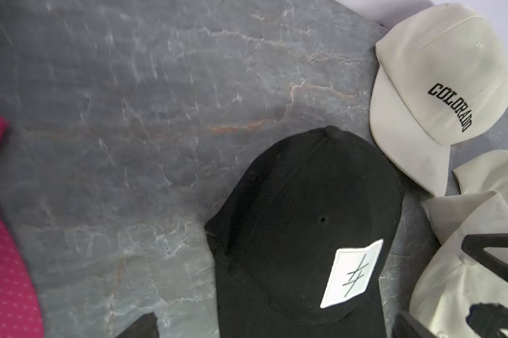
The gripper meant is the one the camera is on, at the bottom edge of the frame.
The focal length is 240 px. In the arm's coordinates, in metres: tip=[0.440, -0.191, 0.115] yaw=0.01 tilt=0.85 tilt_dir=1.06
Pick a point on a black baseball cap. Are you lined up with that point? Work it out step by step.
Black baseball cap: at (296, 231)
Going straight down, the gripper lands at: (205, 294)
Error right in the image ≈ 0.042 m
Error up in the image ≈ 0.041 m
Image right, in the arm's axes = (cos(yaw), sin(yaw)) = (cos(0.01), sin(0.01)) = (1.000, 0.010)
Image up, in the arm's axes = (-sin(yaw), cos(yaw)) = (-0.010, 1.000)
Move = error right × image right + error up × image up = 0.042 × (1.000, 0.010) + 0.041 × (-0.010, 1.000) = (0.042, 0.041) m
New position = tip + move = (0.440, -0.191) + (0.042, 0.041) = (0.482, -0.150) m
Distance to move = √(0.042² + 0.041²) = 0.059 m
Lined up (within 0.02 m)? 0.059 ≥ 0.02, so no
